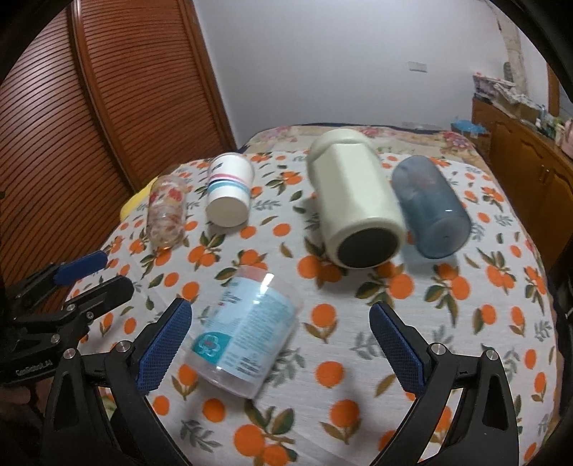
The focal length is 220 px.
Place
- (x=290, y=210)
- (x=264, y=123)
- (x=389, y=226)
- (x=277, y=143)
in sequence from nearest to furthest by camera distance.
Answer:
(x=389, y=226) → (x=290, y=210) → (x=277, y=143) → (x=264, y=123)

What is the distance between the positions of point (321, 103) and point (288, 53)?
23.45 inches

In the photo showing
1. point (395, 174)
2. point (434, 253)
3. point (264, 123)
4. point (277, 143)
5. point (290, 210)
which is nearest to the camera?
point (434, 253)

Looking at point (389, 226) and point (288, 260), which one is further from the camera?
point (288, 260)

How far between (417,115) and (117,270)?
7.702 ft

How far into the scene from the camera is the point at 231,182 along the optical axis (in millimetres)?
255

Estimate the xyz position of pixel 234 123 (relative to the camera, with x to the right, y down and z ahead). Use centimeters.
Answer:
(-52.1, -127.9, 220.2)

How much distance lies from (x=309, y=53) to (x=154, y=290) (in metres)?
2.158

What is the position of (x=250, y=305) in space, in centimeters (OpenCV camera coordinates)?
(-1.8, 4.2, 13.1)

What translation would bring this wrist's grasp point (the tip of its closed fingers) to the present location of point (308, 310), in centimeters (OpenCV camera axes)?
(2.2, 2.5, 5.0)

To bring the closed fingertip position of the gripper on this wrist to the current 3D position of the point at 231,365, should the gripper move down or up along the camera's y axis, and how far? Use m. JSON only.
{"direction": "down", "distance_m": 0.037}

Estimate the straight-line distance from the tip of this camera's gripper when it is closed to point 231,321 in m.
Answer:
0.034

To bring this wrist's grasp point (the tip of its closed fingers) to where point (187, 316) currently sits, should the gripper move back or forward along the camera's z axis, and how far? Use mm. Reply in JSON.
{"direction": "back", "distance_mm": 23}

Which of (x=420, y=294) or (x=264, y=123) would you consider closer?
(x=420, y=294)

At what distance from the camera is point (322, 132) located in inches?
47.10

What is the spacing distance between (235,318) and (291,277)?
91 millimetres

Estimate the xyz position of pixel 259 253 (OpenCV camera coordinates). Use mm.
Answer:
(-23, 17, 238)

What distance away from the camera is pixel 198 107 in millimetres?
1027

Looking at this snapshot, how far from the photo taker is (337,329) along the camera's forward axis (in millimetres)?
161

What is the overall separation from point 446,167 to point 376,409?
37.8 centimetres

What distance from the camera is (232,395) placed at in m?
0.135

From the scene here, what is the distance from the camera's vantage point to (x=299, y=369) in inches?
5.69

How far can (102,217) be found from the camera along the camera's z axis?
64.4 centimetres

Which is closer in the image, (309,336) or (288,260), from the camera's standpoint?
(309,336)

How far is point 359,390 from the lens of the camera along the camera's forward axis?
122mm

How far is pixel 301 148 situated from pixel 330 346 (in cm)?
105.8

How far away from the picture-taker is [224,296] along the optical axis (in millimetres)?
140
